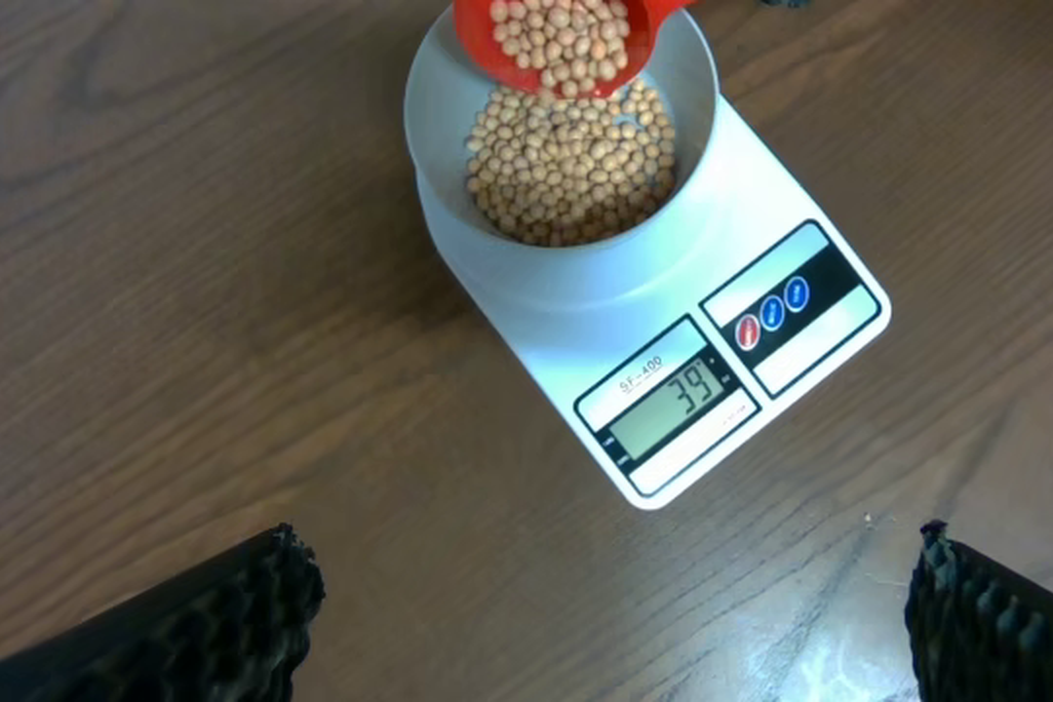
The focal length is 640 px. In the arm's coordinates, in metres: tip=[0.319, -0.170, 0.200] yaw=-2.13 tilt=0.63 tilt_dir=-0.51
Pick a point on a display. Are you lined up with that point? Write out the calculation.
Display: pixel (693, 389)
Spot straight below the gripper: (631, 502)
Offset right in the image ~ 0.028 m
Offset up in the image ~ 0.050 m
Image right, in the arm's axes = (cos(yaw), sin(yaw)) = (cos(-2.13), sin(-2.13)) = (-0.531, -0.848)
Image up, in the arm's axes = (-sin(yaw), cos(yaw)) = (0.848, -0.531)
Move = offset right * image right + offset up * image up = 0.028 * (-0.531, -0.848) + 0.050 * (0.848, -0.531) = (0.028, -0.050) m
Goal = tip + move = (0.319, -0.170) + (0.028, -0.050) = (0.347, -0.220) m
Distance to move = sqrt(0.028**2 + (-0.050)**2) = 0.057 m
Lined up (within 0.02 m)? 0.057 >= 0.02, so no
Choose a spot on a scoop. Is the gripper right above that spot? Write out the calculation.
Scoop: pixel (476, 38)
Spot straight below the gripper: (631, 502)
Offset right in the image ~ -0.052 m
Offset up in the image ~ 0.158 m
Image right, in the arm's axes = (cos(yaw), sin(yaw)) = (cos(-2.13), sin(-2.13)) = (-0.531, -0.848)
Image up, in the arm's axes = (-sin(yaw), cos(yaw)) = (0.848, -0.531)
Move = offset right * image right + offset up * image up = -0.052 * (-0.531, -0.848) + 0.158 * (0.848, -0.531) = (0.162, -0.040) m
Goal = tip + move = (0.319, -0.170) + (0.162, -0.040) = (0.481, -0.210) m
Distance to move = sqrt(0.162**2 + (-0.040)**2) = 0.167 m
Lined up (within 0.02 m)? 0.167 >= 0.02, so no
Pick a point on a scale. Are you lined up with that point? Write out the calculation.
Scale: pixel (675, 324)
Spot straight below the gripper: (631, 502)
Offset right in the image ~ 0.019 m
Offset up in the image ~ 0.079 m
Image right, in the arm's axes = (cos(yaw), sin(yaw)) = (cos(-2.13), sin(-2.13)) = (-0.531, -0.848)
Image up, in the arm's axes = (-sin(yaw), cos(yaw)) = (0.848, -0.531)
Move = offset right * image right + offset up * image up = 0.019 * (-0.531, -0.848) + 0.079 * (0.848, -0.531) = (0.057, -0.058) m
Goal = tip + move = (0.319, -0.170) + (0.057, -0.058) = (0.376, -0.228) m
Distance to move = sqrt(0.057**2 + (-0.058)**2) = 0.081 m
Lined up (within 0.02 m)? 0.081 >= 0.02, so no
